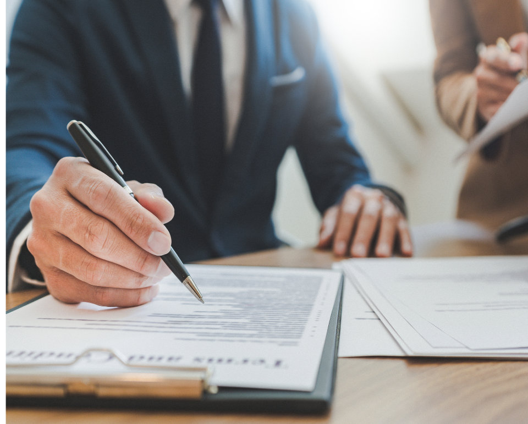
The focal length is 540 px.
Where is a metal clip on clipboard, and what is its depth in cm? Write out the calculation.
Pixel: (106, 378)
Opposite edges: (5, 376), (216, 387)
Span in the image = √((216 − 5)² + (387 − 376)²) = 211 px
Physical span ≈ 10.0 cm
Distance from the camera = focal length × physical span ÷ span in the image = 540 × 10.0 ÷ 211 = 25.6 cm
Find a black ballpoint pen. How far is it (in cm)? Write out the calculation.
Pixel: (115, 173)
Opposite edges: (72, 120), (203, 302)
Span in the image = √((203 − 72)² + (302 − 120)²) = 224 px
Physical span ≈ 15.5 cm
Distance from the camera = focal length × physical span ÷ span in the image = 540 × 15.5 ÷ 224 = 37.4 cm
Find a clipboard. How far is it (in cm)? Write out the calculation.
Pixel: (171, 384)
Opposite edges: (6, 392), (333, 379)
Span in the image = √((333 − 6)² + (392 − 379)²) = 327 px
Physical span ≈ 15.4 cm
Distance from the camera = focal length × physical span ÷ span in the image = 540 × 15.4 ÷ 327 = 25.4 cm
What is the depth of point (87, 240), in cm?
36.0
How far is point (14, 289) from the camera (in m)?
0.458
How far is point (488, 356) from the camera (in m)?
0.306
